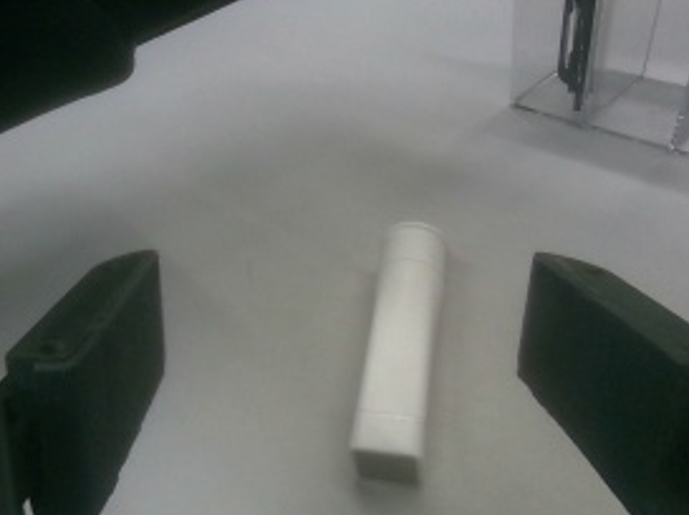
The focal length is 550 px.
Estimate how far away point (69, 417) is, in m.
0.07
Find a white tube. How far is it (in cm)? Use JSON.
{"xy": [392, 410], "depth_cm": 15.2}
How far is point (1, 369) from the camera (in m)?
0.22
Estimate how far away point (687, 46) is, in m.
0.21
